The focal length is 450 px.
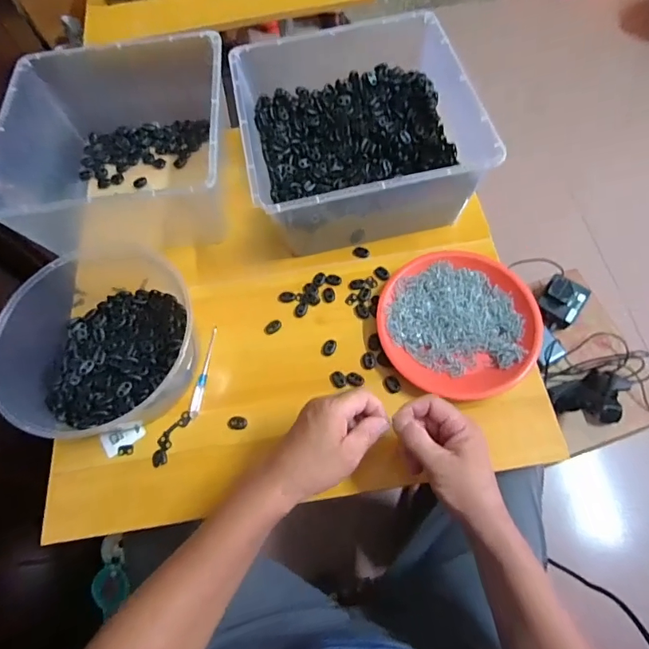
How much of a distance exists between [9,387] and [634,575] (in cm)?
135.2

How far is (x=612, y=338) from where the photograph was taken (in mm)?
809

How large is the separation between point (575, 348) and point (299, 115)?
25.71 inches

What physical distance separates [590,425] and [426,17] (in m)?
0.714

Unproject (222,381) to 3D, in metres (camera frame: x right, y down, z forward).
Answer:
(-0.127, 0.070, 0.576)

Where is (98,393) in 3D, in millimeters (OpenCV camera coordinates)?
(-266, 80, 544)

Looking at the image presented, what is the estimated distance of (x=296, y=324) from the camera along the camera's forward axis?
1.953ft

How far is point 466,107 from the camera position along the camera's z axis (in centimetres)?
55.3

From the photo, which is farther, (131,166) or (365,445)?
(131,166)

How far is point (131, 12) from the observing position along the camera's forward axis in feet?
3.023

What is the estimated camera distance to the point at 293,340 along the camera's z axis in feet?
1.942

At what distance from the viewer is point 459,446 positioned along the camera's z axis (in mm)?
423

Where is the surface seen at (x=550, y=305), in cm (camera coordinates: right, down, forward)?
(41.7, -3.6, 81.3)

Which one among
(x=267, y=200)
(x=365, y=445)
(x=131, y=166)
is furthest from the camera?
(x=131, y=166)

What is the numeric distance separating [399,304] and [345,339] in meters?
0.081

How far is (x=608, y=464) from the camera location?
111.4 cm

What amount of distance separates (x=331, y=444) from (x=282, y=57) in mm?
553

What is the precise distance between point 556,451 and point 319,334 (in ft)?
1.029

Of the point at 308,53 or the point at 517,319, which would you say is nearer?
the point at 517,319

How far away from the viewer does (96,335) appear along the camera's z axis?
59.0 cm

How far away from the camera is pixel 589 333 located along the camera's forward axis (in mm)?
829

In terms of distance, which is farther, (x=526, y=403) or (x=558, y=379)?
(x=558, y=379)

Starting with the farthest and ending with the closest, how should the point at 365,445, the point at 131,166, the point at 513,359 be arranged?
1. the point at 131,166
2. the point at 513,359
3. the point at 365,445
